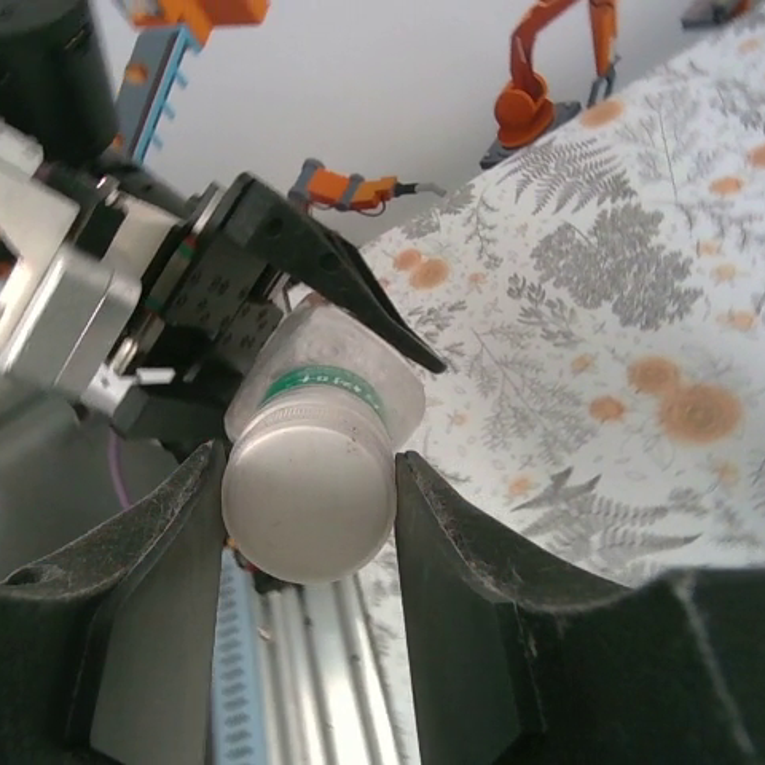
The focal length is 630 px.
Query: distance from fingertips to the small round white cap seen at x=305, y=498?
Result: 0.016 m
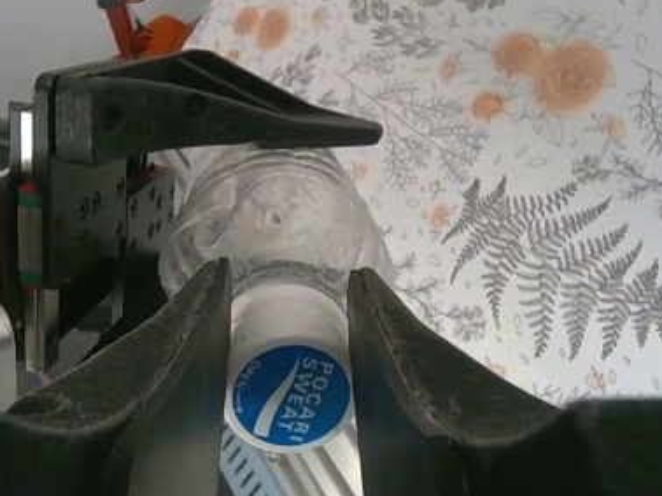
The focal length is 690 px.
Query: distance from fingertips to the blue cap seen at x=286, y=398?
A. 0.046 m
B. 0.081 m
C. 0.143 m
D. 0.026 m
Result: D
